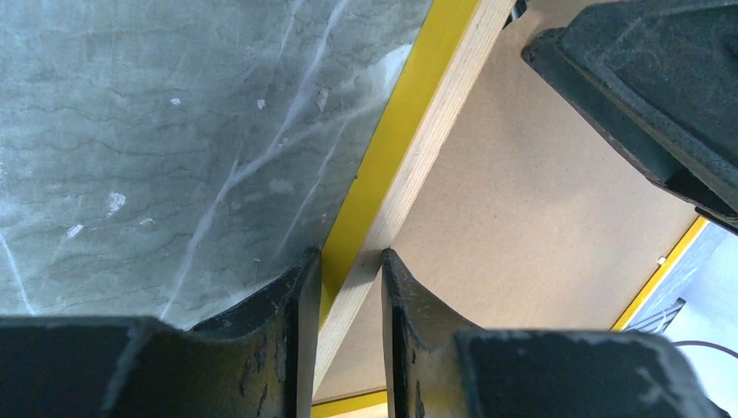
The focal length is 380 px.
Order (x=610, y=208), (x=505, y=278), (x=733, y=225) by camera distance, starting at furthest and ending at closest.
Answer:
(x=610, y=208) → (x=505, y=278) → (x=733, y=225)

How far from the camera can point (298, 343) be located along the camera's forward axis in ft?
0.295

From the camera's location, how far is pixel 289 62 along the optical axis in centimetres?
10.9

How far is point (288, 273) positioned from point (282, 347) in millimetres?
38

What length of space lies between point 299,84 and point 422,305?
0.243ft

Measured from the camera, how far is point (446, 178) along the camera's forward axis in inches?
6.14

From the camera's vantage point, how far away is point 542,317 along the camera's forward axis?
299 millimetres

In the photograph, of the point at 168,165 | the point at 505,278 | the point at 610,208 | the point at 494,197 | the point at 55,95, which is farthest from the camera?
the point at 610,208

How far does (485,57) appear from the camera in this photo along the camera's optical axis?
12.4 centimetres

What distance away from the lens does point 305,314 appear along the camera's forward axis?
0.100 meters

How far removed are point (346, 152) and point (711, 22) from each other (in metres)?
0.103

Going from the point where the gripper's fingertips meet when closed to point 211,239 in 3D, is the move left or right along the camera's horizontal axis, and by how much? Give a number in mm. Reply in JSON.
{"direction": "left", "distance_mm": 46}

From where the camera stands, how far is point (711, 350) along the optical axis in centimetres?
64.8

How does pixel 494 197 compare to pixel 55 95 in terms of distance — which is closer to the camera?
pixel 55 95

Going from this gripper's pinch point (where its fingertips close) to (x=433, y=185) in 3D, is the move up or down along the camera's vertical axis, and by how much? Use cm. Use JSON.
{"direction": "up", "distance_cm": 2.8}

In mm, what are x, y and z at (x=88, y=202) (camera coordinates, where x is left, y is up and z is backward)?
(76, 2, -101)

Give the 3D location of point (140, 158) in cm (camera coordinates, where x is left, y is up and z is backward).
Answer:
(6.2, 1.5, -10.2)

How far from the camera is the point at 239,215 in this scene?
0.126 metres

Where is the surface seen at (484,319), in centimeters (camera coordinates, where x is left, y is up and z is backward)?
(-7.6, -7.1, -24.6)

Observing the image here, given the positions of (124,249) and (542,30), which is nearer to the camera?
(124,249)

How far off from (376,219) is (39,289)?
10.3cm

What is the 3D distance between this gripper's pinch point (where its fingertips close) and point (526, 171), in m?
0.097

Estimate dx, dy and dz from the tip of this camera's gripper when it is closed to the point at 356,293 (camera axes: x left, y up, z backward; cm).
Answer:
(-0.1, -1.6, -0.4)

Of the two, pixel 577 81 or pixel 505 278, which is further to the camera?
pixel 505 278

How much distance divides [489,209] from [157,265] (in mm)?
143

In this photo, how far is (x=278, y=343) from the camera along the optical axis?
0.073 m

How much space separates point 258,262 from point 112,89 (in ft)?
0.237
